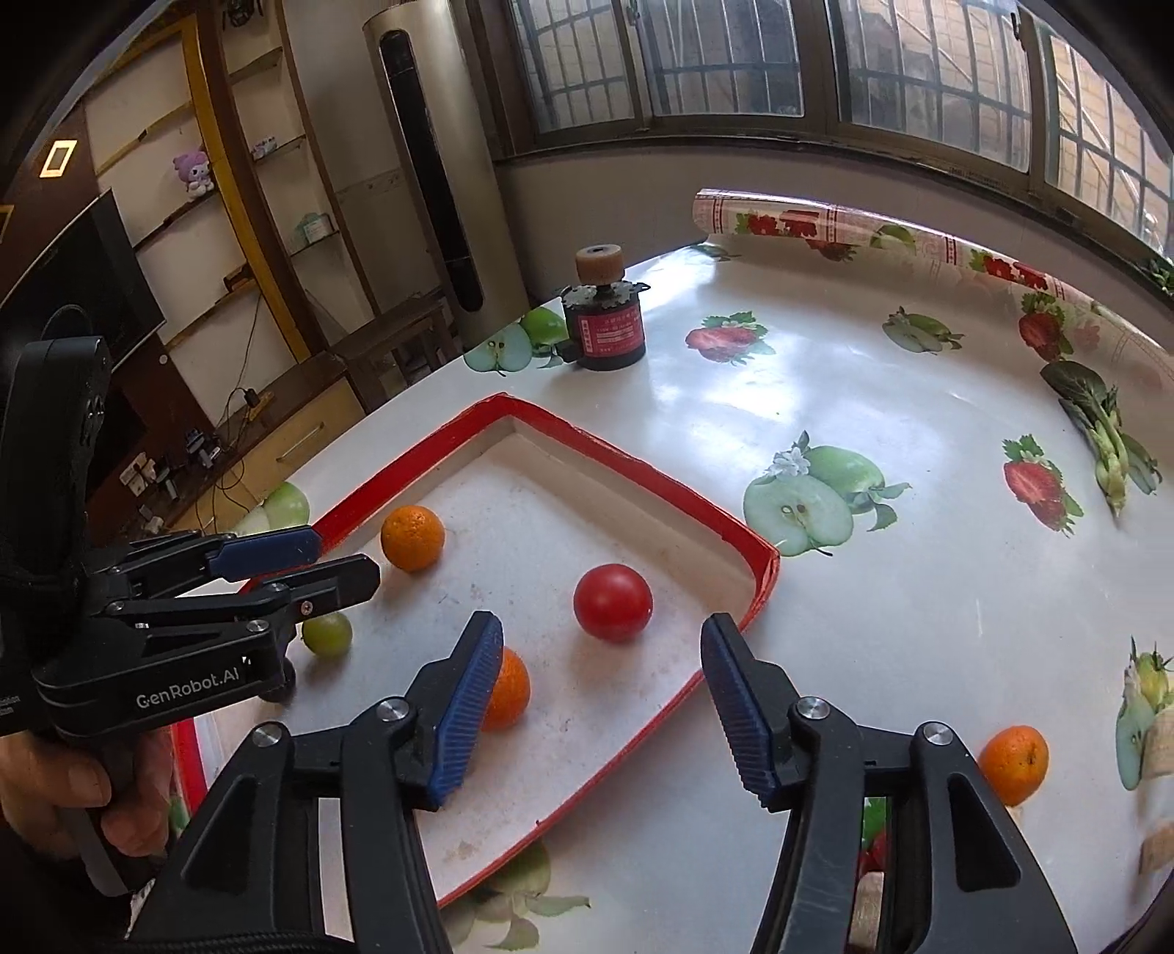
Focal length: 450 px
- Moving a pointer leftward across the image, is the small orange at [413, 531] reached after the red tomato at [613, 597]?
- yes
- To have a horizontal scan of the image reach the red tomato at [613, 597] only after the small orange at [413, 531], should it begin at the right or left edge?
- left
